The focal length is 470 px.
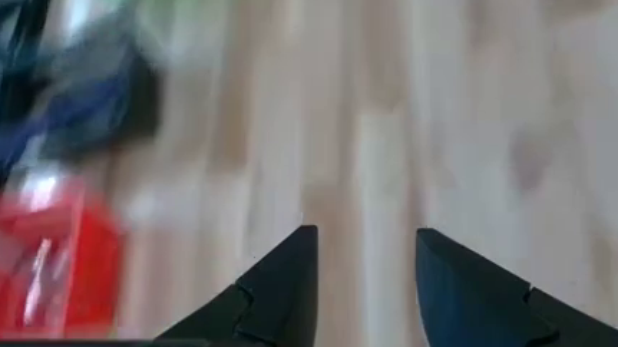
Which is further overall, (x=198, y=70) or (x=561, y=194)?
(x=198, y=70)

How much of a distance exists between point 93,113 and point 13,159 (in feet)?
0.245

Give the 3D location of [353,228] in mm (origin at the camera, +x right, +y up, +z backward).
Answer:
(30, -37, -312)

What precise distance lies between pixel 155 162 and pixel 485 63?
277 millimetres

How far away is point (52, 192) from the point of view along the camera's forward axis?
0.441 m

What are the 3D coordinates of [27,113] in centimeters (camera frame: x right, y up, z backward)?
(-27.2, 5.8, -45.8)

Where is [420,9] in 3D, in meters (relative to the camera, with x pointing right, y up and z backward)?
(0.085, 0.125, -0.350)

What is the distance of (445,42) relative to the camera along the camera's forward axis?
1.091 feet

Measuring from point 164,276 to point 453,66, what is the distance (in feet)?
0.872

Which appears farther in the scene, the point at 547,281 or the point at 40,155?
the point at 40,155

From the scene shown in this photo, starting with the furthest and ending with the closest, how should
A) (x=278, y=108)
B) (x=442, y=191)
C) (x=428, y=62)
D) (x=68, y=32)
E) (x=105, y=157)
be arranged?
(x=68, y=32), (x=105, y=157), (x=278, y=108), (x=428, y=62), (x=442, y=191)

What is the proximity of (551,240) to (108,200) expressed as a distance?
1.143 ft

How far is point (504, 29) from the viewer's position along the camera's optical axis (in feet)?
1.041

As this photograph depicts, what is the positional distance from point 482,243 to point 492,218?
0.64 inches

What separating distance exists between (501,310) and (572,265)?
0.224 meters

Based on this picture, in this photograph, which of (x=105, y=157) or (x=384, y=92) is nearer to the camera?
(x=384, y=92)

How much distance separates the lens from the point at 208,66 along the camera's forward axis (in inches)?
16.47

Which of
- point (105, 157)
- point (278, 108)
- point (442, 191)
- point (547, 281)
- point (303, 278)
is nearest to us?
point (303, 278)

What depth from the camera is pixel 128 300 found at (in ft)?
1.201

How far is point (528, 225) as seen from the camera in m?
0.269

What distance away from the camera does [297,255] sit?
0.289ft

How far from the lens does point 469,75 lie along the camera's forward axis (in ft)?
1.037

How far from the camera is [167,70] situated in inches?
17.24
